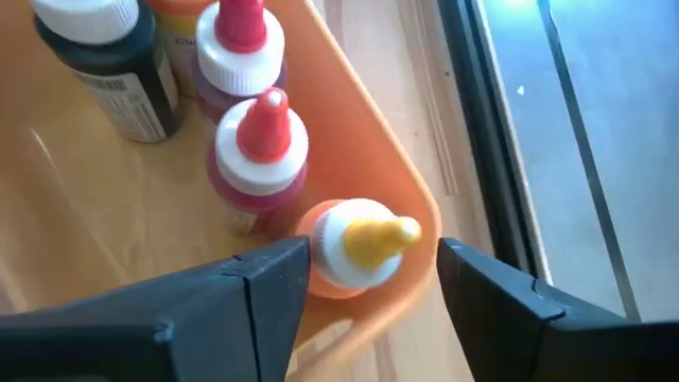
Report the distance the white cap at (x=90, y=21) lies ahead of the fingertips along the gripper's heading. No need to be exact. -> About 2 centimeters.
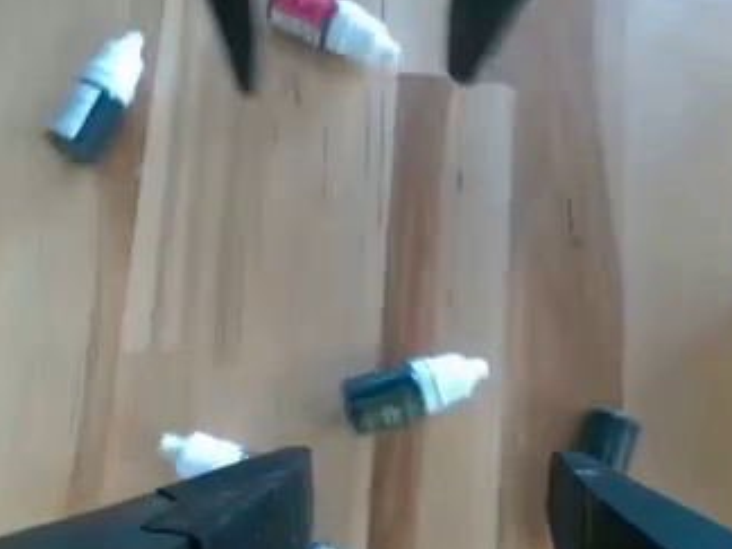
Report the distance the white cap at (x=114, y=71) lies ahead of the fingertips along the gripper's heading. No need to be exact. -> About 17 centimeters.
